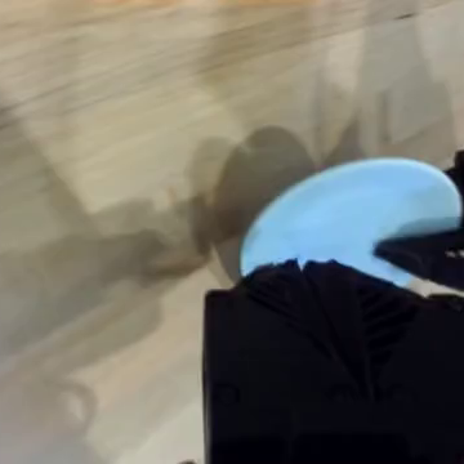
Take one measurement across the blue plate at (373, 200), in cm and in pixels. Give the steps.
Physical span ≈ 10.1 cm
Edges: (262, 213), (458, 226)
Span in the image = √((458 − 262)² + (226 − 213)²) = 196 px
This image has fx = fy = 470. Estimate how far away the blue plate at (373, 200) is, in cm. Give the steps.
Distance from the camera = focal length × physical span ÷ span in the image = 470 × 10.1 ÷ 196 = 24.2 cm
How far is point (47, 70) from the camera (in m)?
0.164
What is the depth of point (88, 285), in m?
0.205
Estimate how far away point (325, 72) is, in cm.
27.6
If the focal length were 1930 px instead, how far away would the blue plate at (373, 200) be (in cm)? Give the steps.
Distance from the camera = focal length × physical span ÷ span in the image = 1930 × 10.1 ÷ 196 = 99.5 cm
